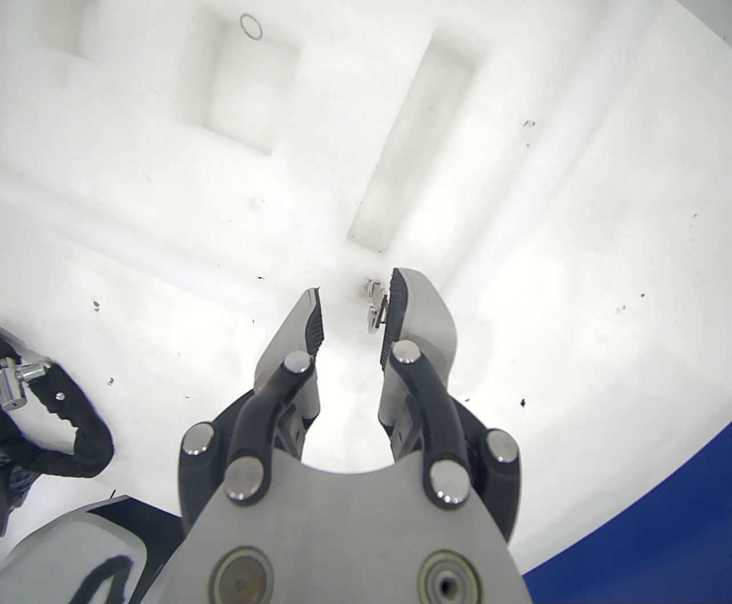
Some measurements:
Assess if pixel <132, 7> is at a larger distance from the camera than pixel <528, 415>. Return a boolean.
false

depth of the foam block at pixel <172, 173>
Its depth is about 6.3 inches.

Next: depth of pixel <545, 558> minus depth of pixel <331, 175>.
Around 6.3 inches deeper.

